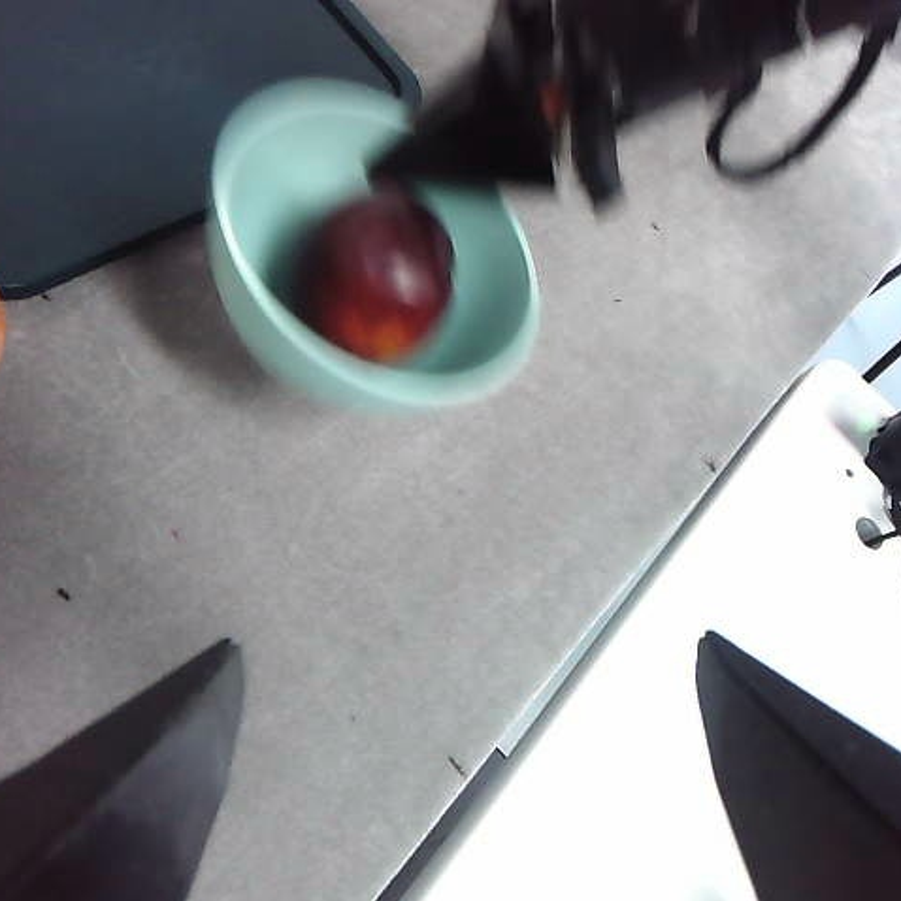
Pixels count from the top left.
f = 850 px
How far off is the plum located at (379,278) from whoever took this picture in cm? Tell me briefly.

Looks like 32.2 centimeters.

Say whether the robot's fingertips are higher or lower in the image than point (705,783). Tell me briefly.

The robot's fingertips are higher in the image.

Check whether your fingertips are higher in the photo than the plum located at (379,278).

No.

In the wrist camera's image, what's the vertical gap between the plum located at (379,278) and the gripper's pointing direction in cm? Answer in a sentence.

Moving 2.0 centimeters up aligns it.

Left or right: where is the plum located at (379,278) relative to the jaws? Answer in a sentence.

I'd say left.

